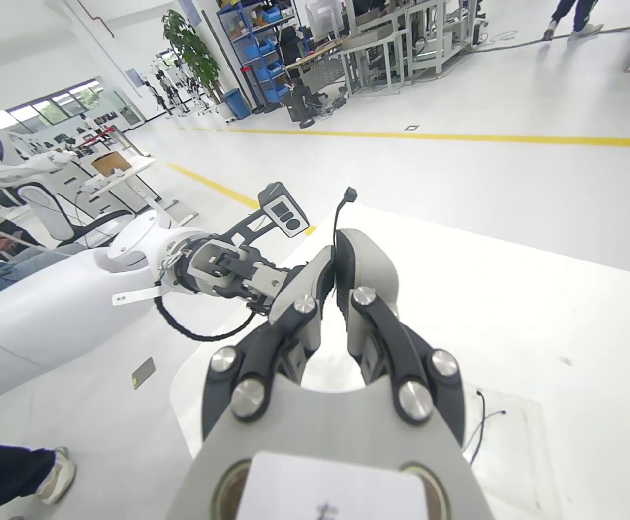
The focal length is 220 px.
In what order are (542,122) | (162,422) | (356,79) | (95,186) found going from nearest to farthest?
(162,422), (542,122), (95,186), (356,79)

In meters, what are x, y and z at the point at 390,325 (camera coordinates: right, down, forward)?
(0.020, 0.029, 0.077)

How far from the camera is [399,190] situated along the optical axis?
1.742m

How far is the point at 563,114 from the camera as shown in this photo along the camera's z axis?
1.749 m

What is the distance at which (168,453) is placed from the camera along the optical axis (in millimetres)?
1075

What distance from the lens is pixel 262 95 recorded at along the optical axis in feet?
15.372

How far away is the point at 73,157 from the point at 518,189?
3.875 m

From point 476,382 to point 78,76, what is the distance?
7816mm

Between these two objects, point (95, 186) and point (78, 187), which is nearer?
point (95, 186)

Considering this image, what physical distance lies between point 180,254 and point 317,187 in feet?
6.465

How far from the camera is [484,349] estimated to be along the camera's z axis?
1.050 ft

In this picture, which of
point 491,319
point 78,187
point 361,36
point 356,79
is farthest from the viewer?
point 356,79

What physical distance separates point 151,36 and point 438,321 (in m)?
7.788

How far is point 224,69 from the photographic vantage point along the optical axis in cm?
459.0

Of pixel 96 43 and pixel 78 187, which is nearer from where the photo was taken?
pixel 78 187

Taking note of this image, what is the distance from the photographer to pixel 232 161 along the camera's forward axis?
3407 millimetres

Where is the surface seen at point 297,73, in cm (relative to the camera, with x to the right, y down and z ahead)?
(-59.9, -278.4, 359.5)

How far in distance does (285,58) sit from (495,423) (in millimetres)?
4640

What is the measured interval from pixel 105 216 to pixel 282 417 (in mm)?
3236

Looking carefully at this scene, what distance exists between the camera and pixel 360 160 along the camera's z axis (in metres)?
2.244

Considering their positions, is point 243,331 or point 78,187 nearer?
point 243,331

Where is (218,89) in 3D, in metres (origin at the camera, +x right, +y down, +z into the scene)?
(-2.516, -3.332, 4.765)

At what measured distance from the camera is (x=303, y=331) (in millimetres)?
79
